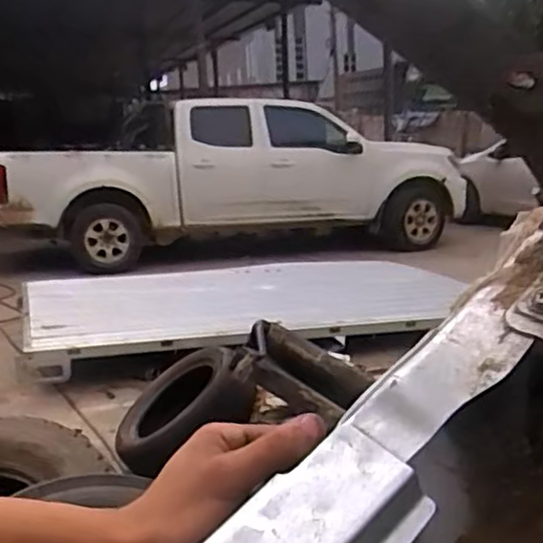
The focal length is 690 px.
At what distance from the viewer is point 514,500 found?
33.2 cm

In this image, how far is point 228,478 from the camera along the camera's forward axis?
336 millimetres

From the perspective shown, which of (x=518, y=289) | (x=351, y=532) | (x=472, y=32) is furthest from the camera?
(x=518, y=289)

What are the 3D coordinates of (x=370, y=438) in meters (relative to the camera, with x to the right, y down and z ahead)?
(0.043, 0.074, 0.302)

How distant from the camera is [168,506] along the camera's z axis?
0.334m

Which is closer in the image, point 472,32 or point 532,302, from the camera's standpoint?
point 472,32

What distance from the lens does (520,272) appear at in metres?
0.347

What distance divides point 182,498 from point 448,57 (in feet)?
0.756

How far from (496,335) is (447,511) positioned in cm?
8.6

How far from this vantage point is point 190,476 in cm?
34.1

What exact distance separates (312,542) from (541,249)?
0.185 m

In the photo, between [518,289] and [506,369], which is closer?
[506,369]

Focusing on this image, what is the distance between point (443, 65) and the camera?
254 mm

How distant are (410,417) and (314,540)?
70 millimetres

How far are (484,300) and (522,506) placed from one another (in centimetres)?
10.0

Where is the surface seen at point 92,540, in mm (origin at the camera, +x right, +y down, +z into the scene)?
(-89, 133, 325)

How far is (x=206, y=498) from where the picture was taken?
1.090 ft

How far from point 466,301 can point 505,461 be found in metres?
0.080

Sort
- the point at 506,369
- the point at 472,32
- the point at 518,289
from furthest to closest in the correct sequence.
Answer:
the point at 518,289 → the point at 506,369 → the point at 472,32

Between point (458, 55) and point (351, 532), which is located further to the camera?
point (351, 532)

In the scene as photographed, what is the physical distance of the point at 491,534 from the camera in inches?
12.66

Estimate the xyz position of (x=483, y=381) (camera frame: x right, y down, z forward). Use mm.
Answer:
(93, 49, 309)

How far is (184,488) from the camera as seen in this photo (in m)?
0.338
